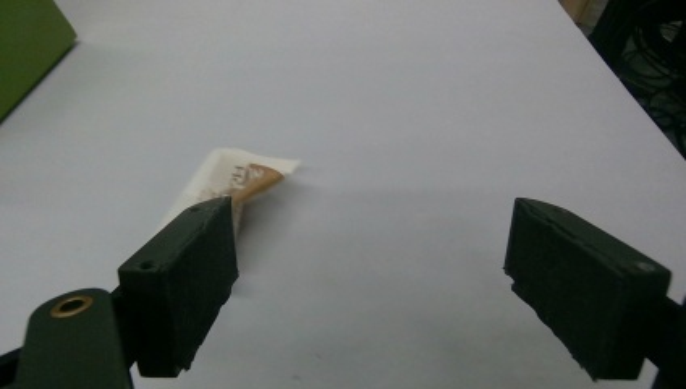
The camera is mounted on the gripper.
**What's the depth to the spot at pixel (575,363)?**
118 millimetres.

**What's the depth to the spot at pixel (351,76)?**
222 millimetres.

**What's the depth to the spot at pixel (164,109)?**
217 millimetres.

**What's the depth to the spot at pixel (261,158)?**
175 millimetres.

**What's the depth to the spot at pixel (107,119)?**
216 millimetres.

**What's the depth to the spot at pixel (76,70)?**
255 millimetres.

